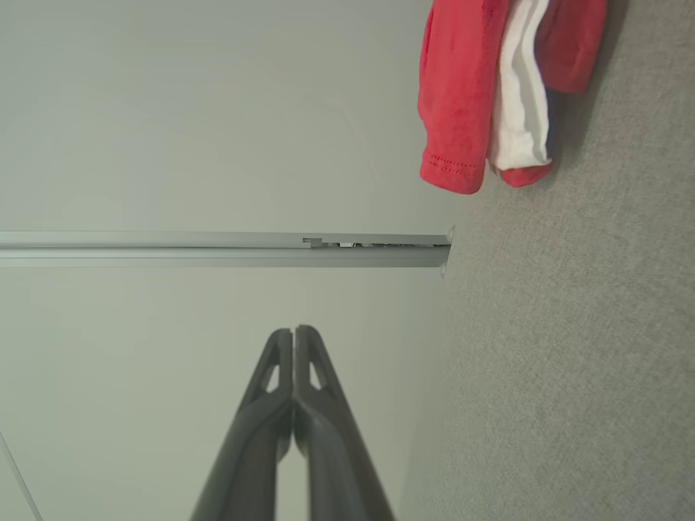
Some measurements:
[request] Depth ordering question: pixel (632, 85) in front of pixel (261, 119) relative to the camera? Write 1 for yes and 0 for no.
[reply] 1
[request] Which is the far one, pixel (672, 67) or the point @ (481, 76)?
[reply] The point @ (481, 76).
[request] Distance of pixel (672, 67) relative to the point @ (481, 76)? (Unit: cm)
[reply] Best guess: 8 centimetres.
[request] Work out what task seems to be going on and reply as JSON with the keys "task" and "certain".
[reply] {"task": "possibly picking up or handling the red and white fabric", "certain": false}
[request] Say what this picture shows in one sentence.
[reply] A closed grey gripper points towards a pale wall with a grey metal strip, beside a speckled grey surface with red and white fabric on it.
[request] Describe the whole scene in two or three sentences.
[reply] The view looks turned on its side, with a plain pale wall on the left and a speckled grey surface on the right. A grey metal strip with a dark slot runs along the wall, and red and white fabric lies at the top right. A grey gripper with its two fingers together reaches in from the bottom edge.
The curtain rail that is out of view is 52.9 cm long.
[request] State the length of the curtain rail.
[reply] The curtain rail is 52.9 cm long.
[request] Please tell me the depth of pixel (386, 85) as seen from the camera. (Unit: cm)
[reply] I'd estimate 64 centimetres.
